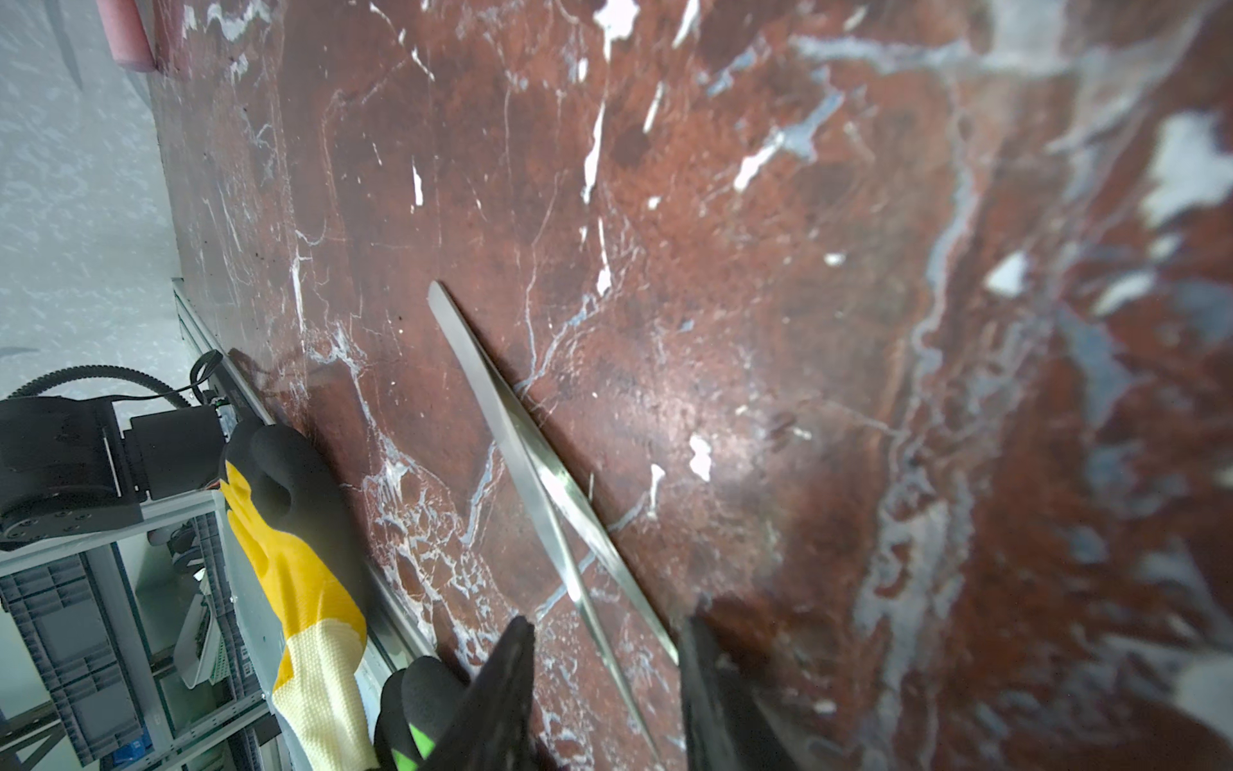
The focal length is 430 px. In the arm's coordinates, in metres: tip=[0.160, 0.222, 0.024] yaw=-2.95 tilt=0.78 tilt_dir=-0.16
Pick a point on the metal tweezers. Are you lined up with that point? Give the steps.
Metal tweezers: at (546, 486)
Where the gripper would land, going straight down: (638, 599)
Gap right in the image ≈ -0.031 m
Gap up in the image ≈ 0.019 m
Image right, in the arm's axes = (cos(yaw), sin(yaw)) = (cos(-2.95), sin(-2.95)) = (-0.982, -0.190)
Image up, in the arm's axes = (-sin(yaw), cos(yaw)) = (0.190, -0.982)
Move = gap right * image right + gap up * image up = -0.031 * (-0.982, -0.190) + 0.019 * (0.190, -0.982) = (0.034, -0.013) m
Goal = tip + move = (0.160, 0.222) + (0.034, -0.013) = (0.194, 0.209) m
Length of the move = sqrt(0.034^2 + (-0.013)^2) = 0.036 m
Lined up (within 0.02 m)? 0.036 >= 0.02, so no
